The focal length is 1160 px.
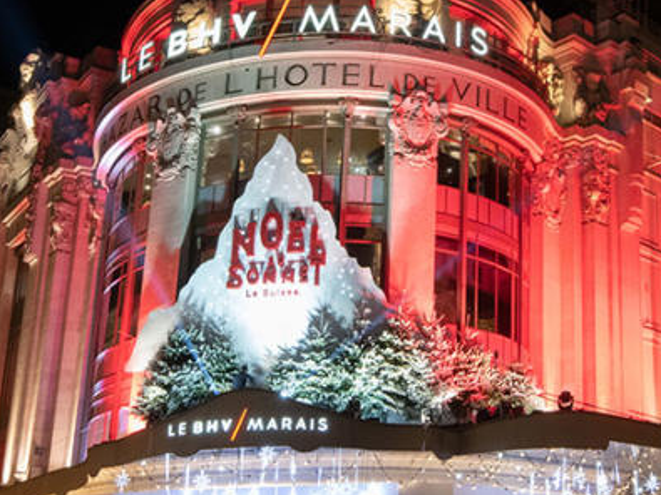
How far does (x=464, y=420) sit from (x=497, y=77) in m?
11.0

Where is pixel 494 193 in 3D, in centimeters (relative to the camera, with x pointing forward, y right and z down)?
(3728, 530, -177)

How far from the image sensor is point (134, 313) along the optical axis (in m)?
38.0

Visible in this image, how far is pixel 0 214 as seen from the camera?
5377 centimetres

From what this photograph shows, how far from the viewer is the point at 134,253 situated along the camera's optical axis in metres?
38.4

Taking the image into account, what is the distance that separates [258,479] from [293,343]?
3.75m

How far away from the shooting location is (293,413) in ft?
97.4

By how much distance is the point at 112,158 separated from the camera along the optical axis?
40.6 meters

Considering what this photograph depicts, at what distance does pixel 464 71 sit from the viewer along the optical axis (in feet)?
117

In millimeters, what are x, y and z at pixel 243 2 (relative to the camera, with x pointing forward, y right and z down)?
(37862, -2860, -8087)

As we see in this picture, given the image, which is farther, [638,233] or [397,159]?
[638,233]

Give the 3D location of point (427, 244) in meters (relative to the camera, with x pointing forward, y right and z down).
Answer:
(34.02, 2.86, -0.09)

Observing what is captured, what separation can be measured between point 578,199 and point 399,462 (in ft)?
45.1

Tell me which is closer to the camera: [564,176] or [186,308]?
[186,308]

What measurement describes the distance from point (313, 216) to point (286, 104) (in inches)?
172

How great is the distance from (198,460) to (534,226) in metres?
14.7

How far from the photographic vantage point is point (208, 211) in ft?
119

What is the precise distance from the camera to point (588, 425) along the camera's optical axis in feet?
98.1

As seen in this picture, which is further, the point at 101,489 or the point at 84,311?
the point at 84,311

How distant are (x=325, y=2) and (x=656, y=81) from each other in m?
14.9

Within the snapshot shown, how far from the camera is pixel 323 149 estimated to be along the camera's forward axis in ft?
116
